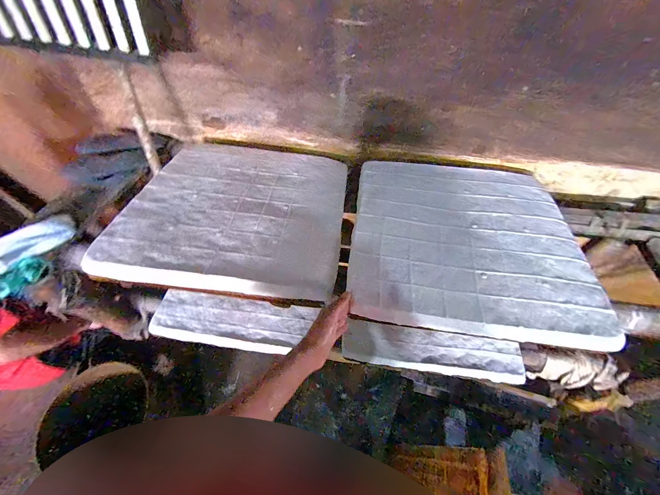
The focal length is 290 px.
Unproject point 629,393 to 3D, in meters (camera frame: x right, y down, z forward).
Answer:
(0.862, 0.420, 0.844)

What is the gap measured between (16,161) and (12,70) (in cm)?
38.4

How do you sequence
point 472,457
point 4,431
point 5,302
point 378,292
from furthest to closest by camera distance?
point 4,431, point 472,457, point 5,302, point 378,292

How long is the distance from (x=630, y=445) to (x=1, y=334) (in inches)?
71.56

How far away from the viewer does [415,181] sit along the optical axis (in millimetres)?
823

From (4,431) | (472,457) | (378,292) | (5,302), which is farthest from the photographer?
(4,431)

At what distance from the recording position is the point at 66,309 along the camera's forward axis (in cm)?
74.7

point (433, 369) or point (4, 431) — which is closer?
point (433, 369)

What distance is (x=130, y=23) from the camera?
0.61 m

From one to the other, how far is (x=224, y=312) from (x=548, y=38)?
1066 millimetres

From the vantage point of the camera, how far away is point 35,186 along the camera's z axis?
1136 millimetres

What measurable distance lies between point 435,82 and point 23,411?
1609 mm

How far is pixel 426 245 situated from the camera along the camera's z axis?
665 mm

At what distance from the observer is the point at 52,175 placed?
3.827 feet

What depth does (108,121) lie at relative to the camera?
1004 mm

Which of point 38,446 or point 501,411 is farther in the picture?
point 501,411

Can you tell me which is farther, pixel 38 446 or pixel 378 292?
pixel 38 446

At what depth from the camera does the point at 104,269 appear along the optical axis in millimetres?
598

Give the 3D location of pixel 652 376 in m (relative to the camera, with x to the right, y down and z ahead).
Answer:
(0.869, 0.349, 0.792)

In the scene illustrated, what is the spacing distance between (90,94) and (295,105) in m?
0.67

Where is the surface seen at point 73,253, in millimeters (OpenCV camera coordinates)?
(-654, 15, 748)

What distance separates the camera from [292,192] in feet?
2.64

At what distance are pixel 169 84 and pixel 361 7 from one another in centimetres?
59.3
